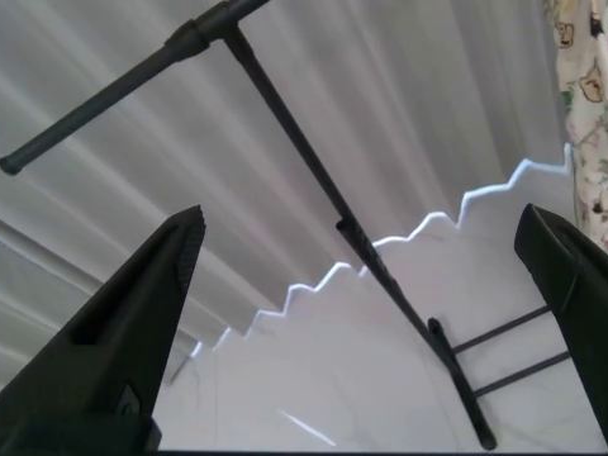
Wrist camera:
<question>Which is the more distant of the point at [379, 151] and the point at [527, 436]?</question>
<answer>the point at [379, 151]</answer>
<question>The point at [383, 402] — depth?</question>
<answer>1.174 m</answer>
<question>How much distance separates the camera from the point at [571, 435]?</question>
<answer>0.903 m</answer>
